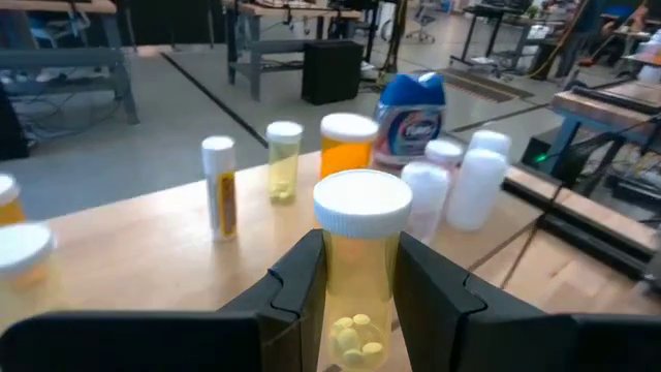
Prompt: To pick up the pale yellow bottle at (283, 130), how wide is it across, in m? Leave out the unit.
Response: 0.023

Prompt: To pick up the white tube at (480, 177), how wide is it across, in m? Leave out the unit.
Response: 0.034

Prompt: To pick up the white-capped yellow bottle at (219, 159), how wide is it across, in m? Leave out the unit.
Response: 0.017

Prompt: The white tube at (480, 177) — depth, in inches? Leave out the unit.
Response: 10.0

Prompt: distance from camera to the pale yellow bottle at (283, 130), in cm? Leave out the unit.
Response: 25.7

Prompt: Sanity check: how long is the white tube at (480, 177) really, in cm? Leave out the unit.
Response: 6.8

